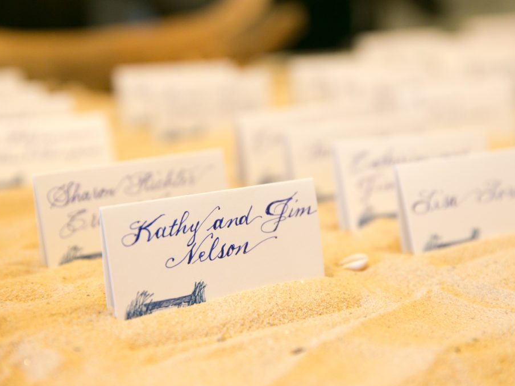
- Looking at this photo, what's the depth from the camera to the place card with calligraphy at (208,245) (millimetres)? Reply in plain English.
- That's 323 mm.
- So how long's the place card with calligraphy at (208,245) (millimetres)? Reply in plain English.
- Probably 86 mm.
